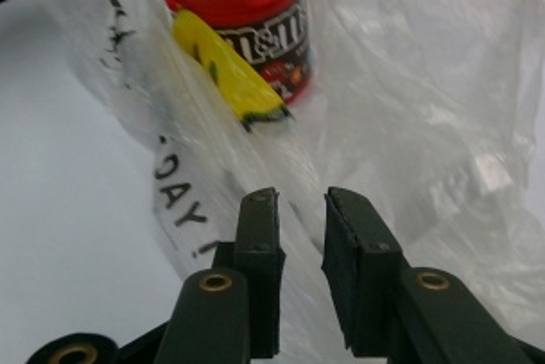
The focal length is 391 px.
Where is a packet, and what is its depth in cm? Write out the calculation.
Position in the image: (227, 70)
Edge pixels: (213, 82), (240, 55)
Size in the image = √((240 - 213)² + (82 - 55)²) = 38 px
Real size ≈ 1.6 cm
Depth = focal length · real size / size in the image = 391 · 1.6 / 38 = 16.5 cm
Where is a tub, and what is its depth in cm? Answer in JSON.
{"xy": [259, 29], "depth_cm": 18.2}
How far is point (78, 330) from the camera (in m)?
0.17
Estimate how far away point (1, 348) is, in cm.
17.5
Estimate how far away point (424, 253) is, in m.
0.17
